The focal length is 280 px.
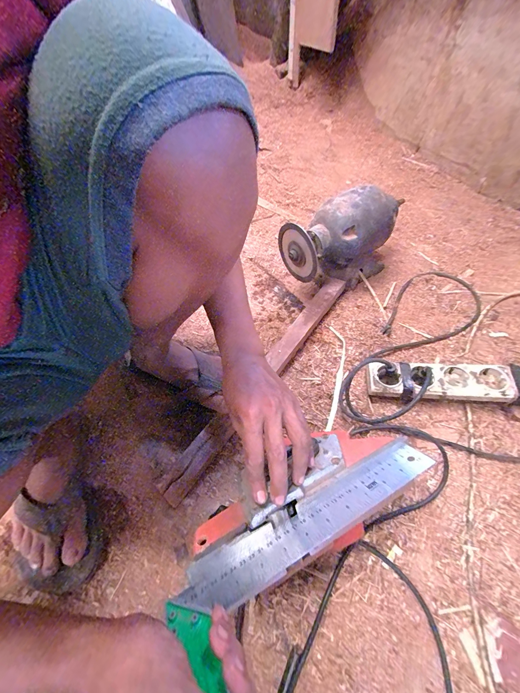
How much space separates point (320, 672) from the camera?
33.6 centimetres

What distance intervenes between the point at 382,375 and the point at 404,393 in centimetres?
4.9

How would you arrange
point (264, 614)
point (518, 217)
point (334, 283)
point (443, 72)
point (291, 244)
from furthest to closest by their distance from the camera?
1. point (443, 72)
2. point (518, 217)
3. point (334, 283)
4. point (291, 244)
5. point (264, 614)

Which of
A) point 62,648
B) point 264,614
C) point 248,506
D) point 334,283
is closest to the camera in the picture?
point 62,648

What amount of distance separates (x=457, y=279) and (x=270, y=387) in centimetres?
64.9

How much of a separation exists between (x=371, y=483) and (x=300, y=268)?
42.7cm

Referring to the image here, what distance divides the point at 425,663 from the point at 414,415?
0.317 meters

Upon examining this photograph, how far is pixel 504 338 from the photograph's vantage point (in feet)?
2.019

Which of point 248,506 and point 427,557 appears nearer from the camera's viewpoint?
point 248,506

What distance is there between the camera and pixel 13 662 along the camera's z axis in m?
0.194

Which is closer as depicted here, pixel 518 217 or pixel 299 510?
pixel 299 510

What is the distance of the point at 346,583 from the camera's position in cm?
37.7

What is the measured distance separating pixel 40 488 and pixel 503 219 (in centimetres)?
131.4

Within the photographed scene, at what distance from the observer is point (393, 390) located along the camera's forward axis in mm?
493

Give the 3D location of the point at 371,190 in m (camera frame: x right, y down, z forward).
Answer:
(0.237, -0.331, 0.602)

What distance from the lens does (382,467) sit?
1.109 ft

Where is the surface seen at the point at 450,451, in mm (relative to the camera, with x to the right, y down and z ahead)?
(309, 170, 460)

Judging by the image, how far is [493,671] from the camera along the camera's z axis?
0.327 metres

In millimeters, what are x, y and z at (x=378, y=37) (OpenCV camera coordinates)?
(620, -1611, 1478)

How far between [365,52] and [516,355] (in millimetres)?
1943

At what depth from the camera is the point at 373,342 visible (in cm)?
59.8

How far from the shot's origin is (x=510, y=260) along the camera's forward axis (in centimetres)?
76.6

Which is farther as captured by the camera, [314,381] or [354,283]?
[354,283]
